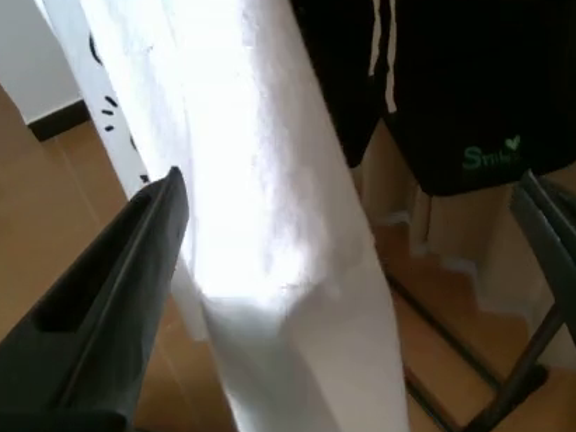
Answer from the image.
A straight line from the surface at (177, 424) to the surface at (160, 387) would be 10.2 centimeters long.
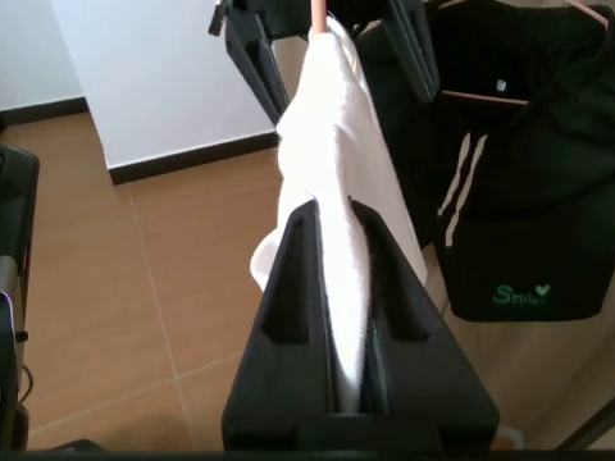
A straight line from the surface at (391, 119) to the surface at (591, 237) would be 34.3 centimeters long.
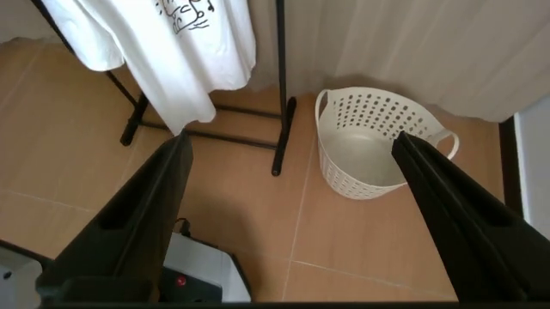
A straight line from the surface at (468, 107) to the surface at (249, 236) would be 110.1 centimeters long.
